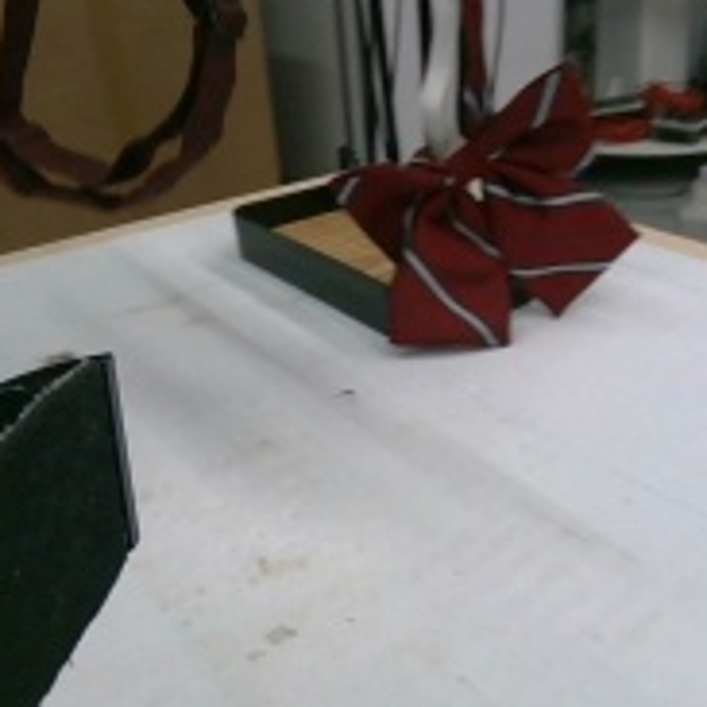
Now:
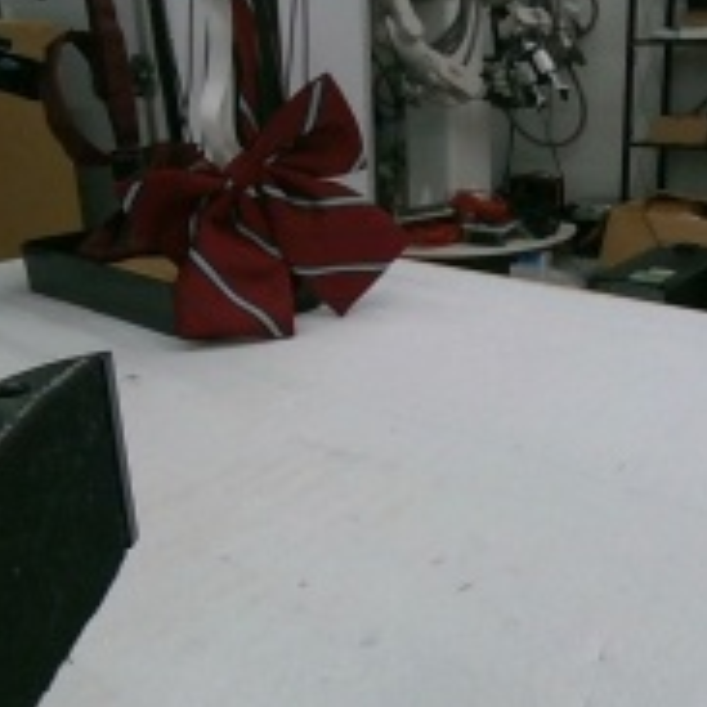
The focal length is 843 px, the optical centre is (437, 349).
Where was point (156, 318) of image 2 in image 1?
[371, 314]
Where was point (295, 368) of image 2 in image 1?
[513, 393]
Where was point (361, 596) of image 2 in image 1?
out of view
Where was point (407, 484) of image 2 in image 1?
[649, 588]
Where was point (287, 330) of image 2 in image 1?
[503, 338]
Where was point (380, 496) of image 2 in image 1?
[621, 602]
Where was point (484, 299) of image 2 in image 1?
out of view
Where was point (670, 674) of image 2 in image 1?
out of view
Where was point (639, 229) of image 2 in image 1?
out of view
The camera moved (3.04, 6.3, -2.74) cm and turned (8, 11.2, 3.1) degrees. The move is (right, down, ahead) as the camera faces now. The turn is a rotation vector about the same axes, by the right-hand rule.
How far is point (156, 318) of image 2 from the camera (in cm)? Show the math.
In image 1: (371, 314)
Lens distortion: small
With the camera's turn undone = (371, 314) rotated by (-8, -11.2, -3.1) degrees = (201, 442)
Shift in y = 442 - 318 = 124 px
Pixels from centre = 442 - 349 = 93 px
Depth = (focal length * move down - pixels from centre * move ahead) / shift = (843 * 6.3 - 93 * (-2.74)) / 124 = (5310.9 - (-254.82)) / 124 = 5565.72 / 124 = 44.9 cm
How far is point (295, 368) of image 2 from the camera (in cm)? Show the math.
In image 1: (513, 393)
Lens distortion: small
With the camera's turn undone = (513, 393) rotated by (-8, -11.2, -3.1) degrees = (353, 513)
Shift in y = 513 - 368 = 145 px
Pixels from centre = 513 - 349 = 164 px
Depth = (focal length * move down - pixels from centre * move ahead) / shift = (843 * 6.3 - 164 * (-2.74)) / 145 = (5310.9 - (-449.36)) / 145 = 5760.26 / 145 = 39.7 cm
